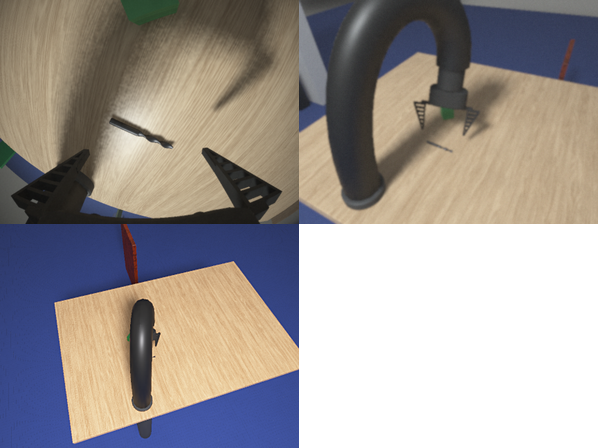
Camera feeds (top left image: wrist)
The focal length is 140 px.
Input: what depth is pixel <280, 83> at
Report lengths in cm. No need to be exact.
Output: 11 cm
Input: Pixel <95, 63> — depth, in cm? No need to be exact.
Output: 12 cm
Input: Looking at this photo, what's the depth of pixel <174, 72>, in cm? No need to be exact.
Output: 12 cm
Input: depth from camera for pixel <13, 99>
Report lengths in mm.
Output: 163 mm
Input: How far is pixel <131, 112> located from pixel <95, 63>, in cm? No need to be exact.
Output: 6 cm
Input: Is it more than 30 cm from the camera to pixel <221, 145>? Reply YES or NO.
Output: NO
